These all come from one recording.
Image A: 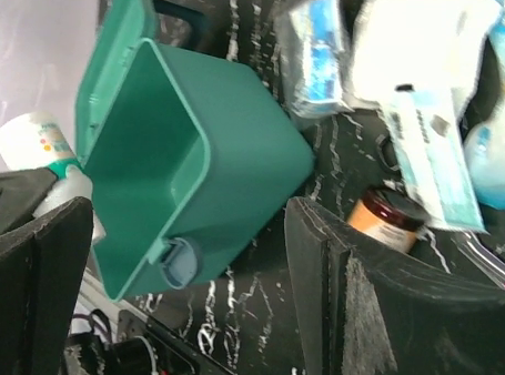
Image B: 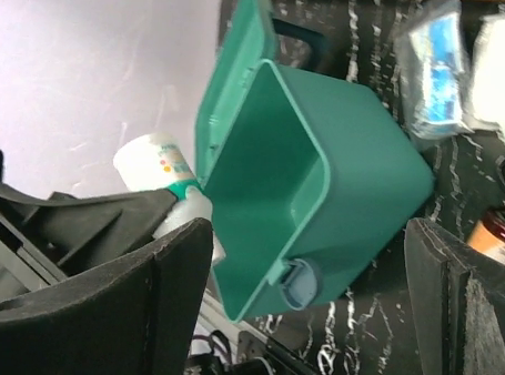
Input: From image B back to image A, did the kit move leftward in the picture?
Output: yes
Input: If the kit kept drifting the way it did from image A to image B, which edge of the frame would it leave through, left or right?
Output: right
